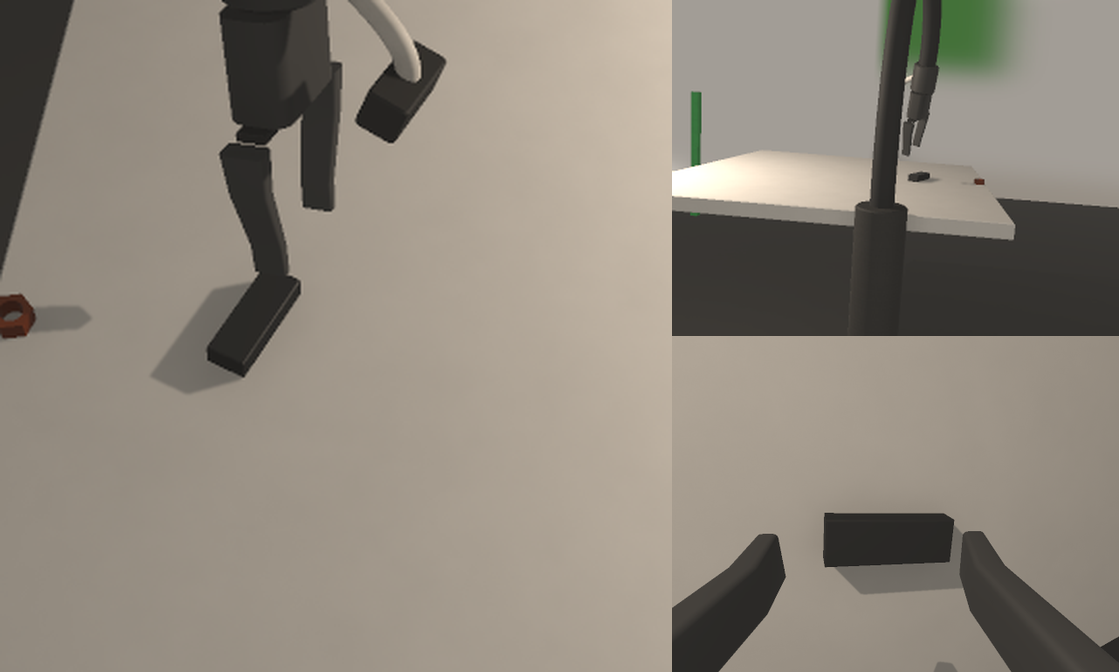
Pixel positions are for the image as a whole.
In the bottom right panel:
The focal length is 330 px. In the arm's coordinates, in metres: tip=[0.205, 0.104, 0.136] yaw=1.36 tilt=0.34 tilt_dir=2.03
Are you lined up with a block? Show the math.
Block: at (886, 538)
Where the gripper would land: (845, 507)
Offset right in the image ~ 0.021 m
Offset up in the image ~ -0.016 m
Image right, in the arm's axes = (cos(yaw), sin(yaw)) = (cos(1.36), sin(1.36)) = (0.209, 0.978)
Image up, in the arm's axes = (-sin(yaw), cos(yaw)) = (-0.978, 0.209)
Move = offset right * image right + offset up * image up = 0.021 * (0.209, 0.978) + (-0.016) * (-0.978, 0.209) = (0.020, 0.017) m
New position = tip + move = (0.205, 0.104) + (0.020, 0.017) = (0.225, 0.121) m
Length of the move = sqrt(0.020**2 + 0.017**2) = 0.026 m
Lined up (within 0.02 m)? 0.026 >= 0.02, so no
